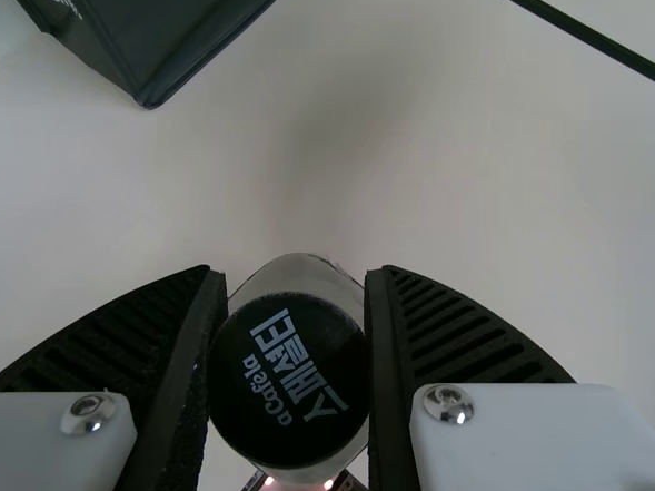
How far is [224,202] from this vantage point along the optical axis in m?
0.318

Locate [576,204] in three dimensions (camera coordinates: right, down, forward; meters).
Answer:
(0.184, -0.030, 0.318)

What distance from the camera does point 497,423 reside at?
0.066 m

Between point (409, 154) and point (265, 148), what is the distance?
0.362 feet

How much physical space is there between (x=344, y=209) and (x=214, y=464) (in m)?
0.187

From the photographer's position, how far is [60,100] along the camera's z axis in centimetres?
34.2

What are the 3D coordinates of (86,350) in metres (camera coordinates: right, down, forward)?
(-0.049, 0.021, 0.087)

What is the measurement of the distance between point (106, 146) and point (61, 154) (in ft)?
0.112

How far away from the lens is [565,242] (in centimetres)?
30.9

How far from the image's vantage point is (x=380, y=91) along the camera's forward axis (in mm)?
346

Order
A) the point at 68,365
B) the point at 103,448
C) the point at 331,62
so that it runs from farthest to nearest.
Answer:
1. the point at 331,62
2. the point at 68,365
3. the point at 103,448

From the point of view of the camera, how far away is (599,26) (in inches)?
14.36

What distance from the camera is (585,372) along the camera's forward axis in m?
0.284

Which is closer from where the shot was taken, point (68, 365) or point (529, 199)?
point (68, 365)

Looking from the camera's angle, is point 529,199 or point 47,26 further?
point 47,26

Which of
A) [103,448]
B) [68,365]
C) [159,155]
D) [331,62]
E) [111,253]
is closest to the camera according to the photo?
[103,448]

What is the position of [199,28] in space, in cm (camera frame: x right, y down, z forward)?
(-10.0, -16.9, 33.2)

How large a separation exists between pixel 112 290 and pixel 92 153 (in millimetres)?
111

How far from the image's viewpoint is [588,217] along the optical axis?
1.033 ft

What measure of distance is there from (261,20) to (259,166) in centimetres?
13.8

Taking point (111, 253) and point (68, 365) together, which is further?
point (111, 253)

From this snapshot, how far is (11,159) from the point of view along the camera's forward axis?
327 mm

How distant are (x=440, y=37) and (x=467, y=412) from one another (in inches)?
14.31
